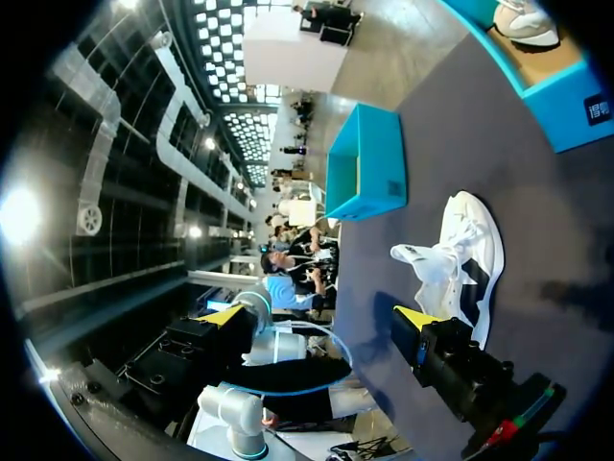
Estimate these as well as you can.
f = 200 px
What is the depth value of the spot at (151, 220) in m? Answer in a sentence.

The image puts the spot at (151, 220) at a depth of 3.94 m.

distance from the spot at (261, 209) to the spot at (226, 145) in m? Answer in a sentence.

The distance from the spot at (261, 209) to the spot at (226, 145) is 3.17 m.

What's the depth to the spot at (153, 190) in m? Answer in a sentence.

The distance between the camera and the spot at (153, 190) comes out to 3.89 m.

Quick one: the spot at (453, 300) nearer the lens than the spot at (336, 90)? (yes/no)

Yes.

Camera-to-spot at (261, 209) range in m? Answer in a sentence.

The spot at (261, 209) lies at roughly 7.08 m from the camera.

